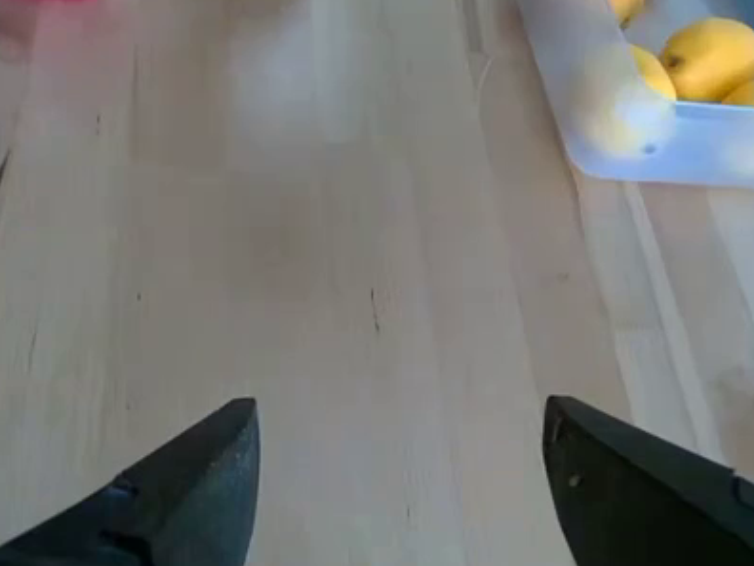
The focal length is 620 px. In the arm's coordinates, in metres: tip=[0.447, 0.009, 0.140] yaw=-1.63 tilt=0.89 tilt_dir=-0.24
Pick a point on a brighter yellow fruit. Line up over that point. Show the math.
Brighter yellow fruit: pixel (714, 50)
Going straight down, the gripper lands at: (286, 552)
Error right in the picture ≈ 0.228 m
Error up in the picture ≈ 0.273 m
Picture right, in the arm's axes = (cos(yaw), sin(yaw)) = (cos(-1.63), sin(-1.63)) = (-0.059, -0.998)
Picture up, in the arm's axes = (-sin(yaw), cos(yaw)) = (0.998, -0.059)
Move = error right × picture right + error up × picture up = 0.228 × (-0.059, -0.998) + 0.273 × (0.998, -0.059) = (0.259, -0.244) m
New position = tip + move = (0.447, 0.009) + (0.259, -0.244) = (0.706, -0.235) m
Length of the move = √(0.259² + (-0.244)²) = 0.356 m
Lined up to begin with (within 0.02 m)? 0.356 ≥ 0.02, so no
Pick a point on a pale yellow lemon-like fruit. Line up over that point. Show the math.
Pale yellow lemon-like fruit: pixel (652, 69)
Going straight down, the gripper lands at: (286, 552)
Error right in the picture ≈ 0.174 m
Error up in the picture ≈ 0.238 m
Picture right, in the arm's axes = (cos(yaw), sin(yaw)) = (cos(-1.63), sin(-1.63)) = (-0.059, -0.998)
Picture up, in the arm's axes = (-sin(yaw), cos(yaw)) = (0.998, -0.059)
Move = error right × picture right + error up × picture up = 0.174 × (-0.059, -0.998) + 0.238 × (0.998, -0.059) = (0.227, -0.188) m
New position = tip + move = (0.447, 0.009) + (0.227, -0.188) = (0.674, -0.179) m
Length of the move = √(0.227² + (-0.188)²) = 0.295 m
Lined up to begin with (within 0.02 m)? 0.295 ≥ 0.02, so no
